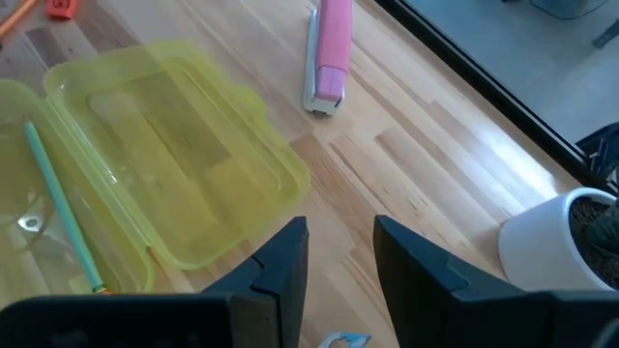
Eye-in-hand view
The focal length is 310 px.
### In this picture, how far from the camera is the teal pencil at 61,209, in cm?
Approximately 23.9 cm.

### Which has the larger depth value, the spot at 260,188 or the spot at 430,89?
The spot at 430,89.

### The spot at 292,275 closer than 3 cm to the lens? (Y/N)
N.

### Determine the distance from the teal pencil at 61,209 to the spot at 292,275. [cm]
Approximately 25.5 cm.

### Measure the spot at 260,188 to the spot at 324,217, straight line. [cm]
Approximately 6.5 cm.

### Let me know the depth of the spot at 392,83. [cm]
Approximately 39.7 cm.

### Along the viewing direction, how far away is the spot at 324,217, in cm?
Approximately 29.1 cm.

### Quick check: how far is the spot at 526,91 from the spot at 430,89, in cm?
Approximately 193.1 cm.

